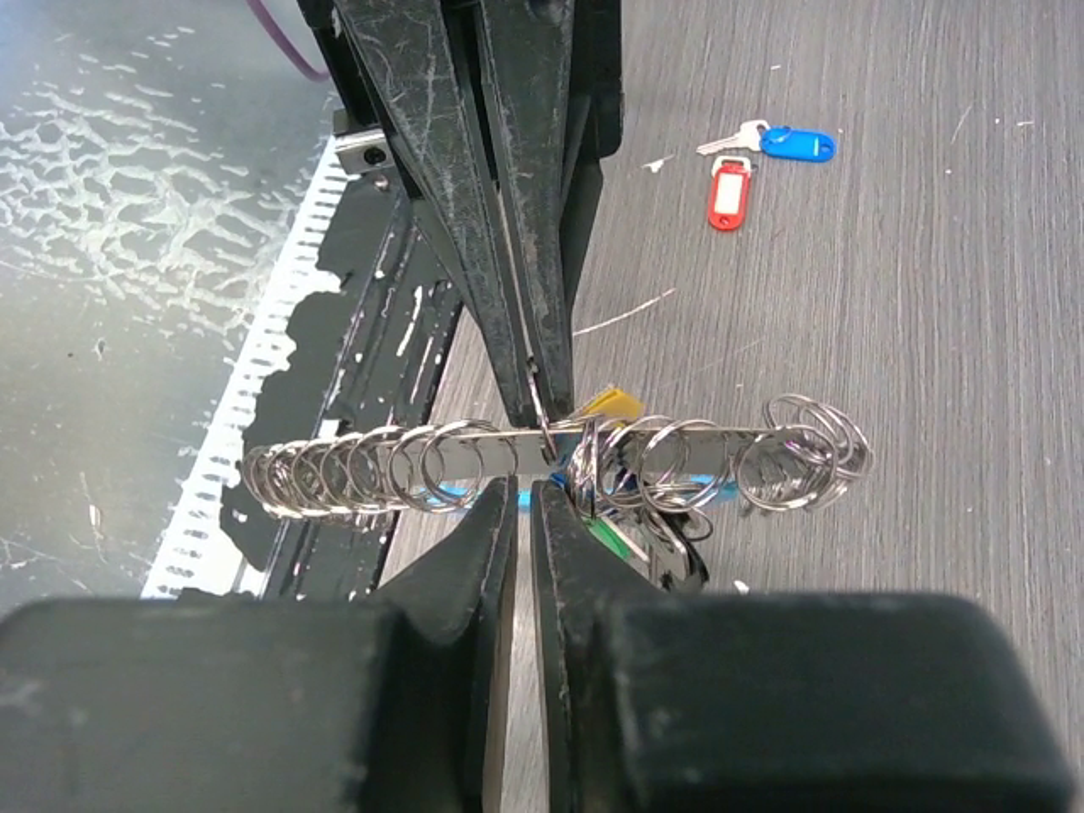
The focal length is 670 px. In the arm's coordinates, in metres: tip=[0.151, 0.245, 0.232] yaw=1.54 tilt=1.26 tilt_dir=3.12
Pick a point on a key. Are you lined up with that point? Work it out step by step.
Key: pixel (747, 139)
Where the gripper would land if it went straight down: (541, 603)
Error right in the image ≈ 0.142 m
Error up in the image ≈ 0.302 m
Image right, in the arm's axes = (cos(yaw), sin(yaw)) = (cos(1.54), sin(1.54)) = (0.031, 1.000)
Image up, in the arm's axes = (-sin(yaw), cos(yaw)) = (-1.000, 0.031)
Move = error right × image right + error up × image up = 0.142 × (0.031, 1.000) + 0.302 × (-1.000, 0.031) = (-0.298, 0.151) m
Goal = tip + move = (0.151, 0.245) + (-0.298, 0.151) = (-0.147, 0.396) m
Distance to move = √((-0.298)² + 0.151²) = 0.334 m
Lined up (within 0.02 m)? 0.334 ≥ 0.02, so no
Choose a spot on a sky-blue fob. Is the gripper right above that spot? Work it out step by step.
Sky-blue fob: pixel (781, 143)
Where the gripper would land if it went straight down: (541, 603)
Error right in the image ≈ 0.163 m
Error up in the image ≈ 0.295 m
Image right, in the arm's axes = (cos(yaw), sin(yaw)) = (cos(1.54), sin(1.54)) = (0.031, 1.000)
Image up, in the arm's axes = (-sin(yaw), cos(yaw)) = (-1.000, 0.031)
Move = error right × image right + error up × image up = 0.163 × (0.031, 1.000) + 0.295 × (-1.000, 0.031) = (-0.290, 0.172) m
Goal = tip + move = (0.151, 0.245) + (-0.290, 0.172) = (-0.139, 0.417) m
Distance to move = √((-0.290)² + 0.172²) = 0.337 m
Lined up (within 0.02 m)? 0.337 ≥ 0.02, so no
